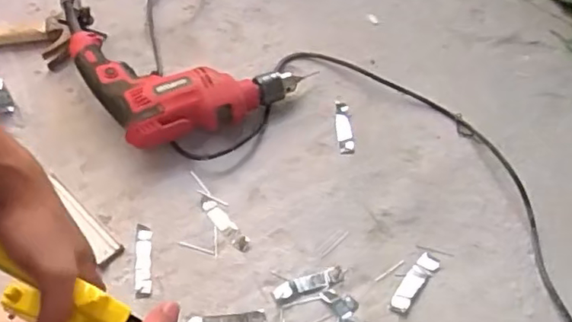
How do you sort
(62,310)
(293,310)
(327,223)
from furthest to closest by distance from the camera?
(327,223) → (293,310) → (62,310)

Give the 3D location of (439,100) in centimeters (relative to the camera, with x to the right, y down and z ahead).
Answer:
(21.1, -8.4, 79.9)

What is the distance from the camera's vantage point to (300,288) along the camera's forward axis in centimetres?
64.7

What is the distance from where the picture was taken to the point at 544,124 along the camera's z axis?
78.3cm

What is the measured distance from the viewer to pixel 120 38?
2.870 ft

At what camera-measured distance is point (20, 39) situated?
845 mm

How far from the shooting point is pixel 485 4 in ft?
3.010

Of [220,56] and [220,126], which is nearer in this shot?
[220,126]

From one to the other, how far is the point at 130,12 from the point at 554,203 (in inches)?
26.24

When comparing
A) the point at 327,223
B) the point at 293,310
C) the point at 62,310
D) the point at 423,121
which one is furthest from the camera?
the point at 423,121

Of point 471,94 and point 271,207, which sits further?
point 471,94

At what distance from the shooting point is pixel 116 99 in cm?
71.9

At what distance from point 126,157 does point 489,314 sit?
0.475 meters

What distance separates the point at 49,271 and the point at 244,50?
530 mm

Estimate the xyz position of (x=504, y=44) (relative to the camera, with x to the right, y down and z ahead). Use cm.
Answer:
(32.6, -17.4, 86.5)

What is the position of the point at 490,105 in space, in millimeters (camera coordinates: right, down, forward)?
(281, -76, 795)

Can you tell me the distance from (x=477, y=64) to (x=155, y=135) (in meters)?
0.471

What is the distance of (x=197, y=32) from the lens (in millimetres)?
876

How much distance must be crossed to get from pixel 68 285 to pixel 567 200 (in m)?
0.597

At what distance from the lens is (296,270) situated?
658mm

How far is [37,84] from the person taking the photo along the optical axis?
32.50 inches

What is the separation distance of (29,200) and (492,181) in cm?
54.6
